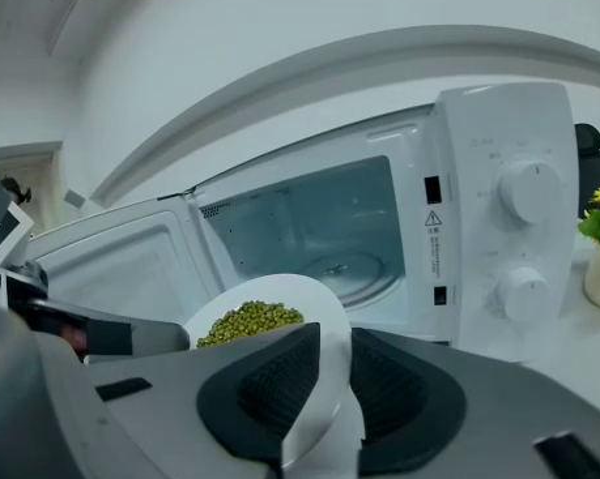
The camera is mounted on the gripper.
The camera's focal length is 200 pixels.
### Estimate depth: the spot at pixel (x=369, y=268).
A. 13in
B. 21in
A

### Estimate, in the real 3D scene, the distance from the spot at pixel (x=507, y=188) to the spot at pixel (x=256, y=136).
A. 78in
B. 109in
C. 56in
D. 40in
D

### Is it the case that the spot at pixel (x=507, y=188) lies farther from the camera than the spot at pixel (x=167, y=238)?
A. No
B. Yes
A

### If I'm looking through this camera, how far away is the spot at pixel (x=388, y=290)?
A. 21in
B. 10in
B

### Camera-to-spot at pixel (x=324, y=119) range?
A. 18in
B. 7in
C. 31in
D. 11in
C

